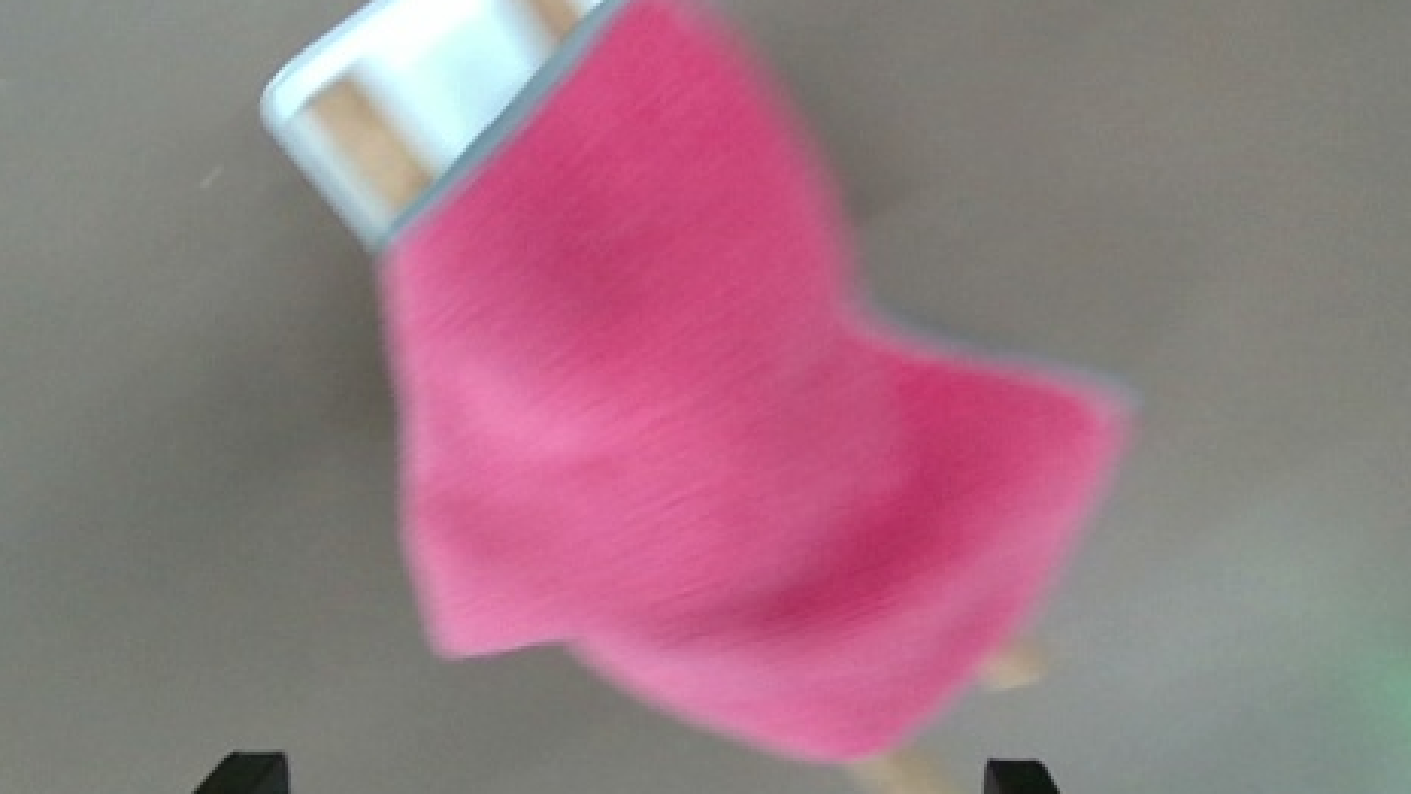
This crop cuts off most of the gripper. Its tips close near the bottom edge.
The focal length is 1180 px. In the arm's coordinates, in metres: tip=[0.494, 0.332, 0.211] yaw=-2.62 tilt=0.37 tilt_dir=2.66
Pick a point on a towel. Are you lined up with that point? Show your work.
Towel: at (691, 474)
Going straight down, the gripper lands at: (574, 455)
Gap right in the image ≈ 0.024 m
Gap up in the image ≈ -0.005 m
Image right, in the arm's axes = (cos(yaw), sin(yaw)) = (cos(-2.62), sin(-2.62)) = (-0.867, -0.498)
Image up, in the arm's axes = (-sin(yaw), cos(yaw)) = (0.498, -0.867)
Move = gap right · image right + gap up · image up = 0.024 · (-0.867, -0.498) + (-0.005) · (0.498, -0.867) = (-0.023, -0.008) m
New position = tip + move = (0.494, 0.332) + (-0.023, -0.008) = (0.471, 0.324) m
Length of the move = √((-0.023)² + (-0.008)²) = 0.024 m
Lined up (within 0.02 m)? 0.024 ≥ 0.02, so no
